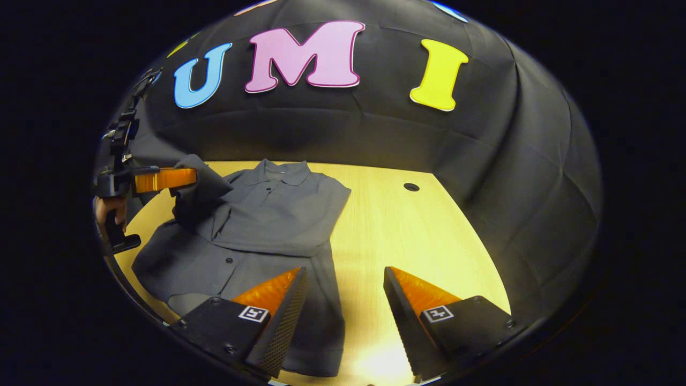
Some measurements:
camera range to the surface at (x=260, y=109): 453 mm.
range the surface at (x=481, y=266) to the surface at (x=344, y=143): 578 mm.
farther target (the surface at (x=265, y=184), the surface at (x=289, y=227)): The surface at (x=265, y=184).
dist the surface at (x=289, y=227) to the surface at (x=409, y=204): 319 mm.
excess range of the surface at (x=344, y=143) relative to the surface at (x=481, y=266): 311 mm.
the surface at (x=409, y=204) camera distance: 451 mm.
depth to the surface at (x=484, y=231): 507 mm.
